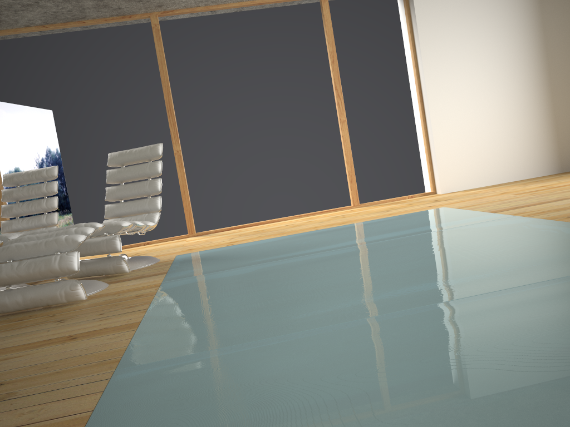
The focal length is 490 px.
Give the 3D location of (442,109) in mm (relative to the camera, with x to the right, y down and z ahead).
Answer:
(1790, -1013, 5615)

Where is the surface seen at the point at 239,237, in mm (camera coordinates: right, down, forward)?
(-437, 371, 4695)

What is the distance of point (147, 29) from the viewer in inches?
208

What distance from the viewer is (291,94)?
553 centimetres

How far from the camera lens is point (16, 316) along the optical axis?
9.15 ft

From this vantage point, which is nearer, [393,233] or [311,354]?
[311,354]

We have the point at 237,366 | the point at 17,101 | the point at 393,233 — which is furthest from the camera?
the point at 17,101

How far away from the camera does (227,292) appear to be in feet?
8.26

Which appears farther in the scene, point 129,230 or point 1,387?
point 129,230

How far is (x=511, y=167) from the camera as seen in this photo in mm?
5760

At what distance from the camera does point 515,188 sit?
16.6 feet

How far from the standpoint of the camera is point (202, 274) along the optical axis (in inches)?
123

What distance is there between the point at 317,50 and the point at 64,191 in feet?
10.3

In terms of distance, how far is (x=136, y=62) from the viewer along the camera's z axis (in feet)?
17.3

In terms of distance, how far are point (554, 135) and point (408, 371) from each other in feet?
18.0

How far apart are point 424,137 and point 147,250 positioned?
3.35 m

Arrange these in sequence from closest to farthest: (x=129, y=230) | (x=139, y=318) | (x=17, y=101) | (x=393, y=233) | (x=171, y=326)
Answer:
(x=171, y=326), (x=139, y=318), (x=393, y=233), (x=129, y=230), (x=17, y=101)

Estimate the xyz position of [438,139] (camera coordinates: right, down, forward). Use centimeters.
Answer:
(175, -67, 562)

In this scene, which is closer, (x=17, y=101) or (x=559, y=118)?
(x=17, y=101)

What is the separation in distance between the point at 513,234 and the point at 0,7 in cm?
468

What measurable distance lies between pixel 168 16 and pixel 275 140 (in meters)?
1.76

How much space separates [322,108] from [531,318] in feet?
14.1

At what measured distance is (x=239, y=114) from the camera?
17.9 ft
